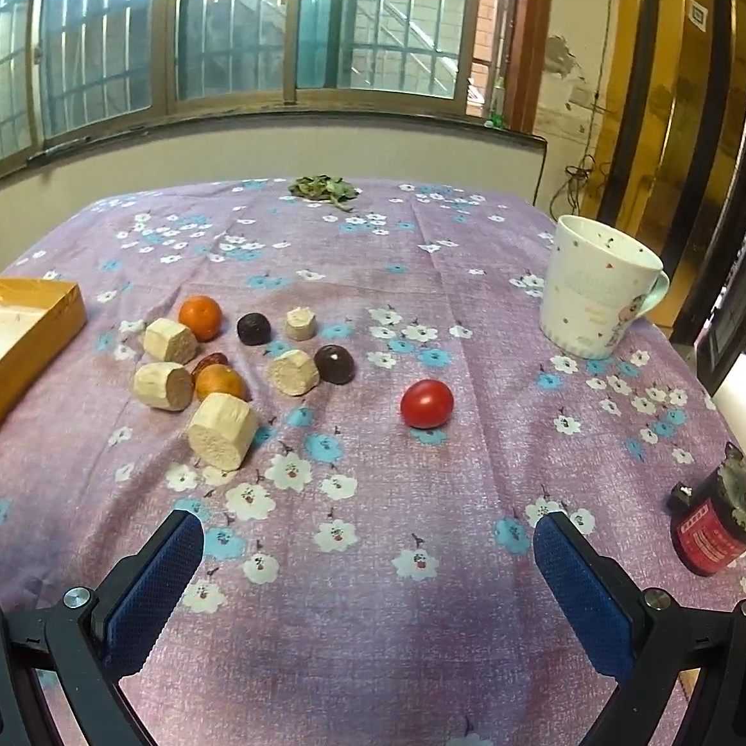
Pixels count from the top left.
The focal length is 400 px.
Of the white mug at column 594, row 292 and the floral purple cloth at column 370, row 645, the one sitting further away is the white mug.
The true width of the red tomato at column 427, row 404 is 1.3 inches.
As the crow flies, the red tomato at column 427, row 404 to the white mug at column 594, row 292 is 6.7 inches.
